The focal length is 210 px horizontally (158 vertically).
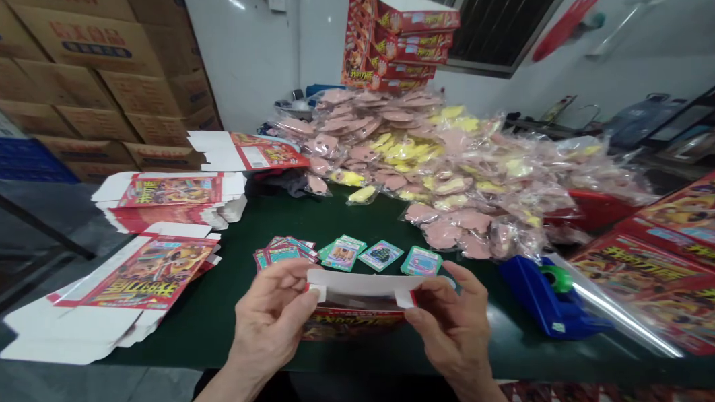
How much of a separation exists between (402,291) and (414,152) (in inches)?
22.47

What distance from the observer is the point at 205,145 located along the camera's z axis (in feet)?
1.93

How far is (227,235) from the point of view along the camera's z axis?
404 mm

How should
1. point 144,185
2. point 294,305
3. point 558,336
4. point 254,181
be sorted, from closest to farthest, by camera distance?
point 294,305 < point 558,336 < point 144,185 < point 254,181

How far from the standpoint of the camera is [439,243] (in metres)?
0.46

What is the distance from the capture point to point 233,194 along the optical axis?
410 millimetres

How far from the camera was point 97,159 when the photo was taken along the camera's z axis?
1448mm

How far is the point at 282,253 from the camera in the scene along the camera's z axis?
36.9cm

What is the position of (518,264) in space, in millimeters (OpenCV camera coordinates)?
(294, 156, 403)

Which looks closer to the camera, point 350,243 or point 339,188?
point 350,243

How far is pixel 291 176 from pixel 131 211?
36.8cm

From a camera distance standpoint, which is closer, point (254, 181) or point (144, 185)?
point (144, 185)

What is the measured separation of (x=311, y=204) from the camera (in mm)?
553

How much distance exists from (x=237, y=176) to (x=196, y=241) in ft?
0.67

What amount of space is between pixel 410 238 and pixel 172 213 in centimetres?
48.9

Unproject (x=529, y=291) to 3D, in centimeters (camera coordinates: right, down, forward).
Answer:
(29.1, 20.7, 37.0)

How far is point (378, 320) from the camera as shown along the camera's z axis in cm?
19.0

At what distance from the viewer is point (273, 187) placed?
57.6 cm

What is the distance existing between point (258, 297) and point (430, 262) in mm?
338

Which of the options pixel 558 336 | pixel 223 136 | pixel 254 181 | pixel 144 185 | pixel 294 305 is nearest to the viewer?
pixel 294 305

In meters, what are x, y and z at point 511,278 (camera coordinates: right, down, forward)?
(0.288, 0.195, 0.410)

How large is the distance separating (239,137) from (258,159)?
23.8 cm

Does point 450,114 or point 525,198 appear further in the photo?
point 450,114
